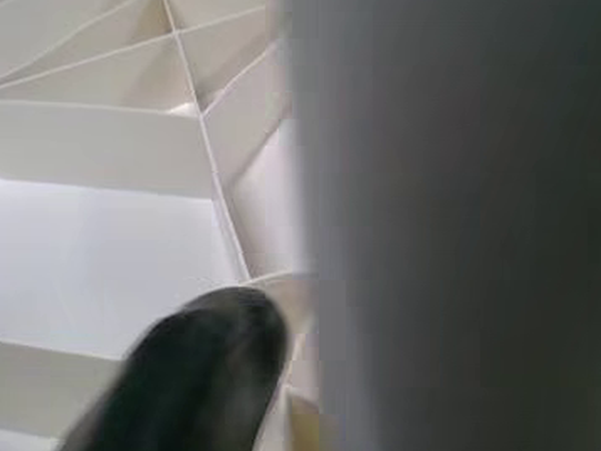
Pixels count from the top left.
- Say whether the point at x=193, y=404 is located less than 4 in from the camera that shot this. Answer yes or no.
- Yes.
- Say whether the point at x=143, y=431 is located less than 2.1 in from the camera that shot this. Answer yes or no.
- No.
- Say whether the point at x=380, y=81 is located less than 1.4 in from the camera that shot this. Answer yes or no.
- No.
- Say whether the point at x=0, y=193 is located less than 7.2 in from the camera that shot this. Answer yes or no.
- No.
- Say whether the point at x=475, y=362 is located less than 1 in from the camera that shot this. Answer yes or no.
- No.
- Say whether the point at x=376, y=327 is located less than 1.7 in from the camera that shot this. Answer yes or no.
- No.
